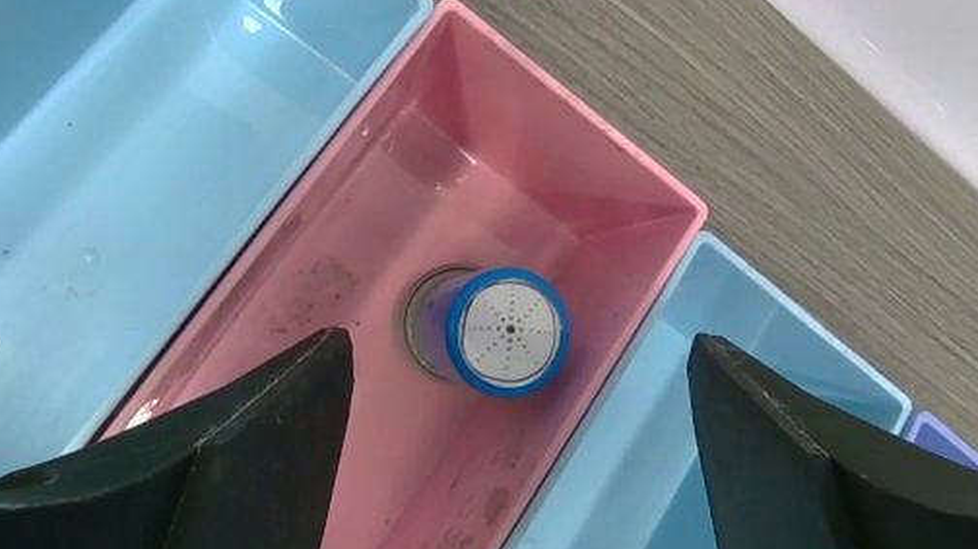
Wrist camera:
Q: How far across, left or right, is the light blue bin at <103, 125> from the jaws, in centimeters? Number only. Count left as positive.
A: +10.8
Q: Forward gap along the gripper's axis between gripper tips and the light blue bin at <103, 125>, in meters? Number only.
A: 0.069
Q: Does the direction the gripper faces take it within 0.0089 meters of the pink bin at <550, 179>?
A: no
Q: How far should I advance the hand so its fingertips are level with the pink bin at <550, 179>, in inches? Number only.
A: 2.6
